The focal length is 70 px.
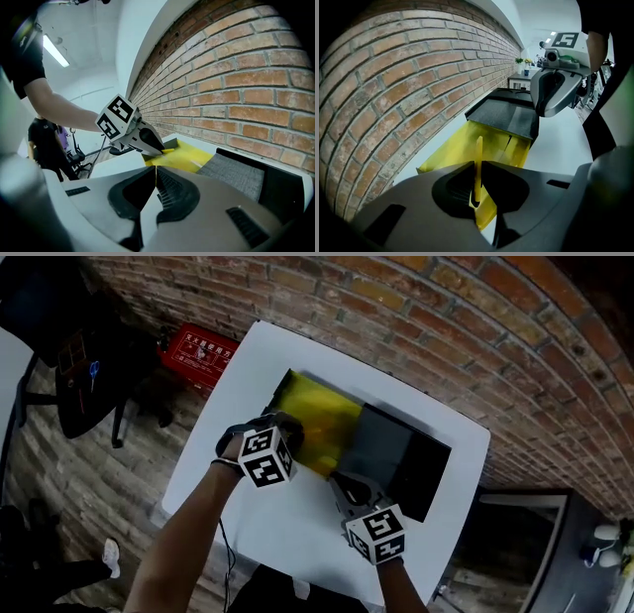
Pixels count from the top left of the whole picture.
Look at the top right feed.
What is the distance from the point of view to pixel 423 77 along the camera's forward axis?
0.202 m

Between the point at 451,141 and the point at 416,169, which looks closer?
the point at 416,169

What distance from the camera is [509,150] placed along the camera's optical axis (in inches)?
7.28

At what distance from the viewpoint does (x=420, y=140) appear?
9.97 inches

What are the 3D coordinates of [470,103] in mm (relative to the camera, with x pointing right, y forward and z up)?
(-44, 438, 134)

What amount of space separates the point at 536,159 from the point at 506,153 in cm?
8.3

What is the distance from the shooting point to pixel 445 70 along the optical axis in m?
0.256

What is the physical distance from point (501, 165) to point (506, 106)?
216mm

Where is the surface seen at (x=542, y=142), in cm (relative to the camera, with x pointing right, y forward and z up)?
(20.0, 18.1, -5.0)

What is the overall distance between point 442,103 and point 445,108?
2.8 centimetres

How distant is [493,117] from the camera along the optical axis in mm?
216

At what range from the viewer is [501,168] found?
67mm

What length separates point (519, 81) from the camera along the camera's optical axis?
32.98 inches

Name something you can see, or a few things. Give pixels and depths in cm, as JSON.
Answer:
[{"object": "yellow cardboard panel", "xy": [462, 147], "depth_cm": 22.5}]

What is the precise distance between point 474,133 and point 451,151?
0.097 m

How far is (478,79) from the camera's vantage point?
43.8 centimetres

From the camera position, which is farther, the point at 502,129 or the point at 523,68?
the point at 523,68

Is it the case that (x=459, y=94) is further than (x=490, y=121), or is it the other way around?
(x=459, y=94)
